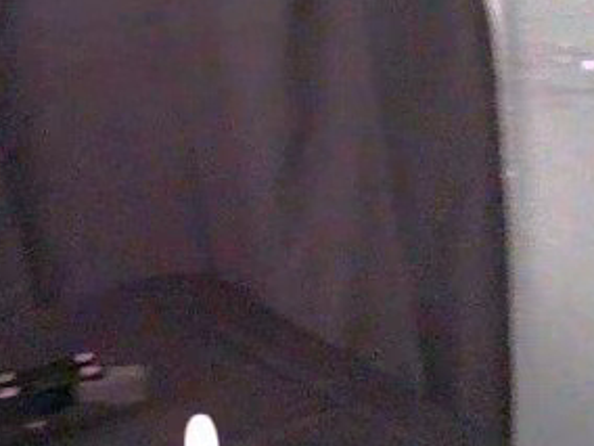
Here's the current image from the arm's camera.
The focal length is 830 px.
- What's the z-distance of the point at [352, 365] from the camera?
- Approx. 664 millimetres.
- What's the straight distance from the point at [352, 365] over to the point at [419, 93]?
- Approx. 312 millimetres.
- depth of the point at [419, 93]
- Approx. 848 millimetres.
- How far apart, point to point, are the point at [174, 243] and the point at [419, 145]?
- Approx. 270 millimetres.
